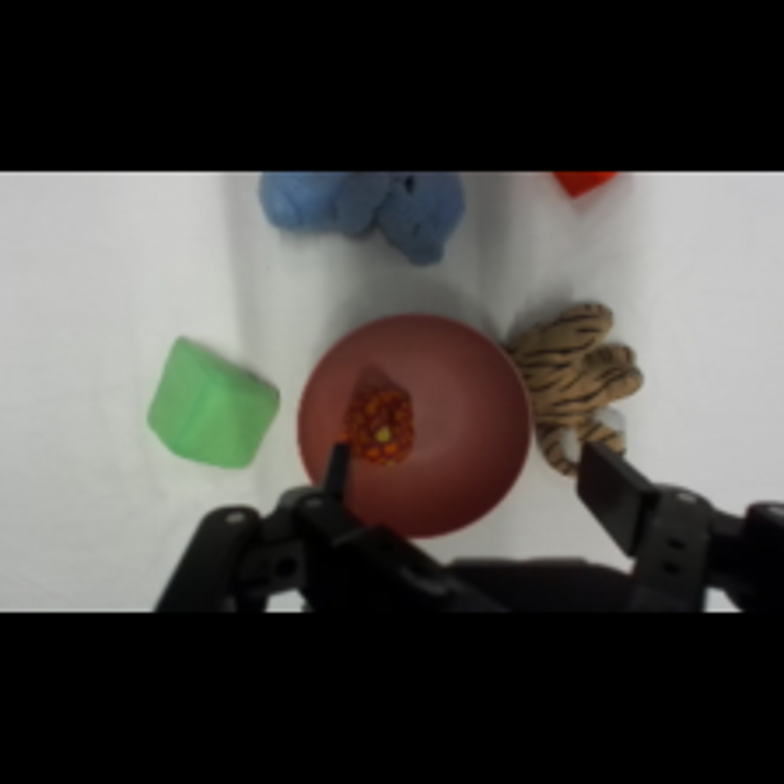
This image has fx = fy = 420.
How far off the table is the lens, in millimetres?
About 366 millimeters
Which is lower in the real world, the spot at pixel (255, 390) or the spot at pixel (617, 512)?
The spot at pixel (255, 390)
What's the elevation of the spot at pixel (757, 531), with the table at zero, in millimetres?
About 271 millimeters
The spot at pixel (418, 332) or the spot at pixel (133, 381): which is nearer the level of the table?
The spot at pixel (133, 381)
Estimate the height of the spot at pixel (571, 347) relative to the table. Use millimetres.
About 66 millimeters
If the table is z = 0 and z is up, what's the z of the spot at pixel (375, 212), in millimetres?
About 53 millimeters
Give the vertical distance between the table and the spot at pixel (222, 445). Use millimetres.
About 32 millimeters
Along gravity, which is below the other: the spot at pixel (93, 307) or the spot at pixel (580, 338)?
The spot at pixel (93, 307)
